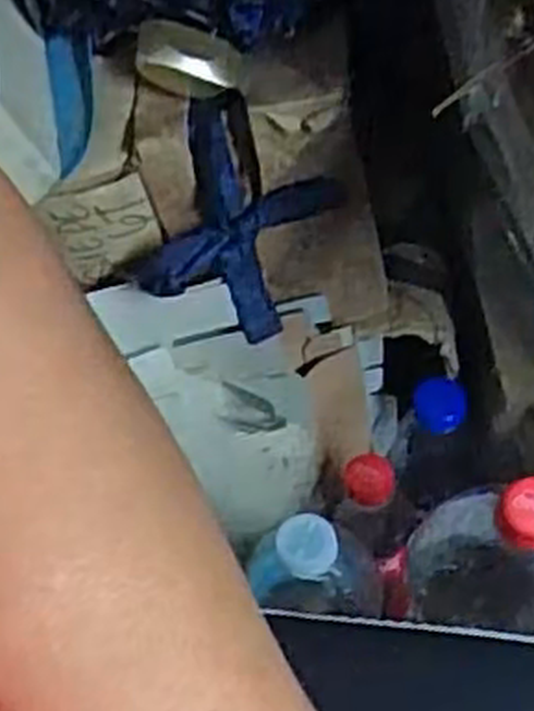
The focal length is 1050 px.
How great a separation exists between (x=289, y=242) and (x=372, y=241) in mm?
49

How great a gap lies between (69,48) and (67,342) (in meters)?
0.370

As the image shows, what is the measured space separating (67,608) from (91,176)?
34.6cm

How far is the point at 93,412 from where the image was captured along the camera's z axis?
240 mm

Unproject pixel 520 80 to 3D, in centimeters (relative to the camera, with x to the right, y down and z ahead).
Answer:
(9.4, -10.0, 40.8)

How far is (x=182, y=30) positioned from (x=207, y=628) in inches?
15.31

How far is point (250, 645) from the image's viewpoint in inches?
9.41

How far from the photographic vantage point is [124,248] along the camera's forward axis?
0.572m

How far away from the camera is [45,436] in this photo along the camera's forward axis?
0.751 ft

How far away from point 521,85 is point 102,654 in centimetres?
27.9

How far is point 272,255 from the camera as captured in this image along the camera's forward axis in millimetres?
584

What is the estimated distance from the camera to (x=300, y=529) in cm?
52.8

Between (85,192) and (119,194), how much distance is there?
1.6cm

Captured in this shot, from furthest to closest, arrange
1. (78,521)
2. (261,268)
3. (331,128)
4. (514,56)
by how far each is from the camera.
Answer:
(261,268), (331,128), (514,56), (78,521)

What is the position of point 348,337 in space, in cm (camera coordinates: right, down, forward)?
(4.8, -1.0, 62.5)

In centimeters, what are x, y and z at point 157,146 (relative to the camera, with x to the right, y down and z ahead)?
(-5.1, -9.6, 52.0)

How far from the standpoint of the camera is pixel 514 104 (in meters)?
0.410

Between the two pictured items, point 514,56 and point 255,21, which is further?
point 255,21

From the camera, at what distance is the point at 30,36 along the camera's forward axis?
0.571 meters

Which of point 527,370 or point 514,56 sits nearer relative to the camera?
point 514,56

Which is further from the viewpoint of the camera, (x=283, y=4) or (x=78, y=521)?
(x=283, y=4)

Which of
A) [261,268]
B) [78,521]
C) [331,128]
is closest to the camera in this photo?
[78,521]

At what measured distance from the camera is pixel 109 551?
0.745 ft
